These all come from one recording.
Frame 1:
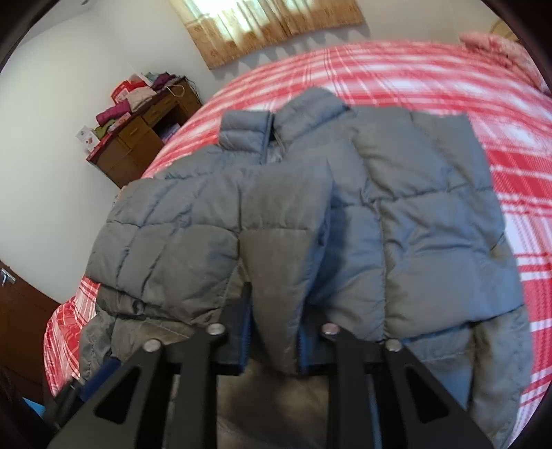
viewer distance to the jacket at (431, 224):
3.7 in
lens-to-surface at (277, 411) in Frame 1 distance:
3.2 in
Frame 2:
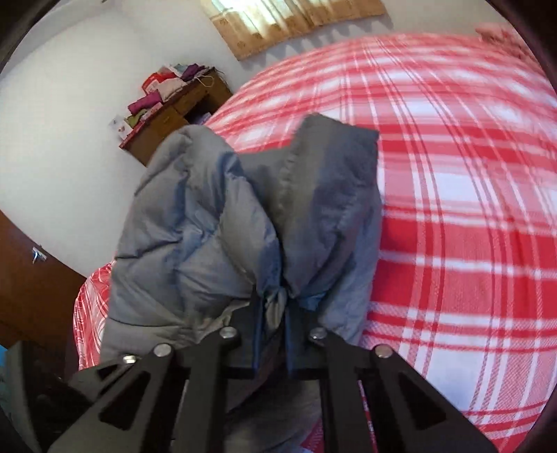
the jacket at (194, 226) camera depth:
5.2 in
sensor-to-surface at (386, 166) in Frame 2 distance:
7.5 in
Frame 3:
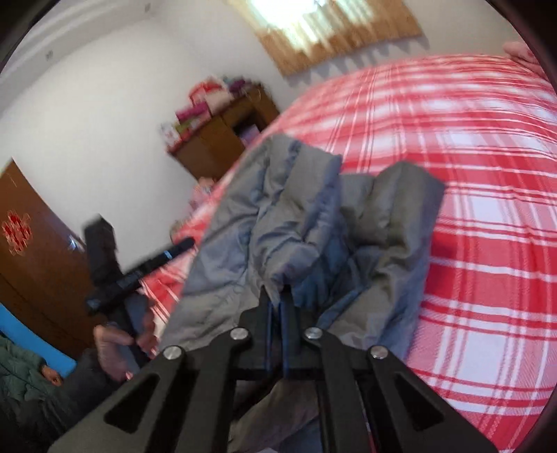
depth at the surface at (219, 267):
7.4 in
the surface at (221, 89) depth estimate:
73.4 in
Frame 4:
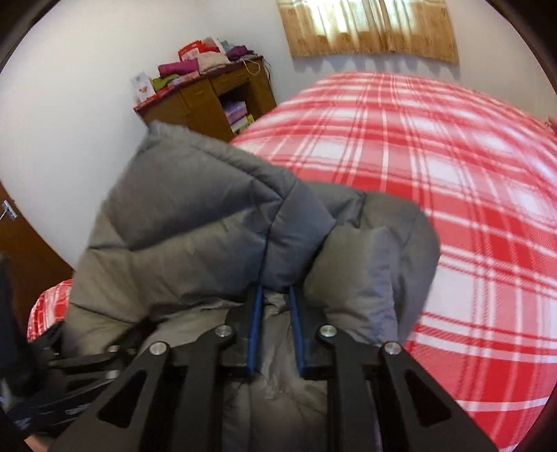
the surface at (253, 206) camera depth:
4.0 in
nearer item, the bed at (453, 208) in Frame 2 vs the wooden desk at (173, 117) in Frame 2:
the bed
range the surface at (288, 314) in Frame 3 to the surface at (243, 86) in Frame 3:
94.1 in
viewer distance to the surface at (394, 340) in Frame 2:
4.5 in
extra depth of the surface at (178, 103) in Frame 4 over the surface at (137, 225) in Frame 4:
37.7 in
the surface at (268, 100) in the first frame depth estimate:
16.2 in
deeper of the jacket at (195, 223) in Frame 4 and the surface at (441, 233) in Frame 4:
the surface at (441, 233) in Frame 4
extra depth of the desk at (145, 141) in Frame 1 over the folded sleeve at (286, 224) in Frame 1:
47.6 in
